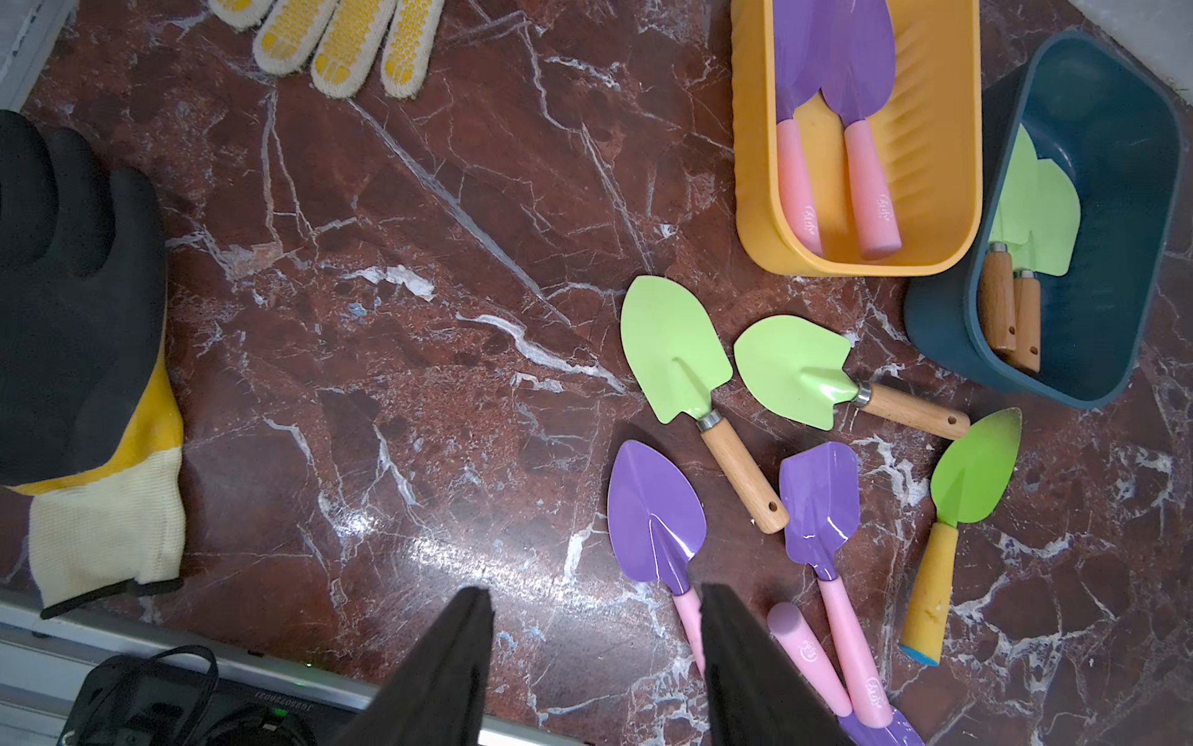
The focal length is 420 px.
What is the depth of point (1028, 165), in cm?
36.7
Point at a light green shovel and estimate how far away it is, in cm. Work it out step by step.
Position in the image: (677, 359)
Opposite edges: (638, 277), (754, 521)
Size in the image = sqrt((754 - 638)**2 + (521 - 277)**2) = 270 px
Real size ~ 18.3 cm
Depth = focal length * real size / size in the image = 420 * 18.3 / 270 = 28.5 cm
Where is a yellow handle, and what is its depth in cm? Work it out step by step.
Position in the image: (921, 641)
Opposite edges: (917, 660), (950, 526)
Size in the image = sqrt((950 - 917)**2 + (660 - 526)**2) = 138 px
Real size ~ 10.3 cm
Depth = focal length * real size / size in the image = 420 * 10.3 / 138 = 31.3 cm
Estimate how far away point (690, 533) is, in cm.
30.8
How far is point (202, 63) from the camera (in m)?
0.250
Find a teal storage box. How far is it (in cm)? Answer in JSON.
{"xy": [1078, 71], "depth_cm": 32.8}
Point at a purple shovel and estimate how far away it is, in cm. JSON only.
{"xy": [656, 514], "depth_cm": 30.1}
